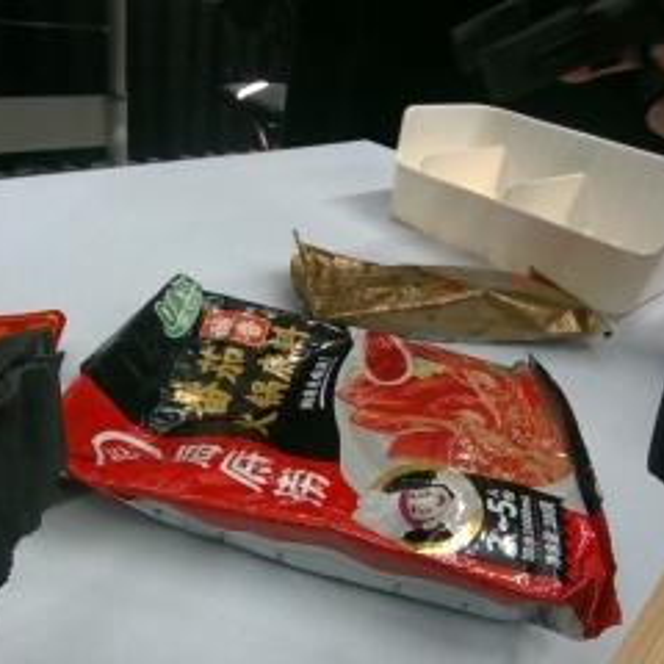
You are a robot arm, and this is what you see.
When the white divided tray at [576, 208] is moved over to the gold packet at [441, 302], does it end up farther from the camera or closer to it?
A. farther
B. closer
B
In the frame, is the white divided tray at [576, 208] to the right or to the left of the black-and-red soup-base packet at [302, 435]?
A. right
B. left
A
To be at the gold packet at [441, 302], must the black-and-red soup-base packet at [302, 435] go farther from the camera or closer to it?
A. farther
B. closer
A
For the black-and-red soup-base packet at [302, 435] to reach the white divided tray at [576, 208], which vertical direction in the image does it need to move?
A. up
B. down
A
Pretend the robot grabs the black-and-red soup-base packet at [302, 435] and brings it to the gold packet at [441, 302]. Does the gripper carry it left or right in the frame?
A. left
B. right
B
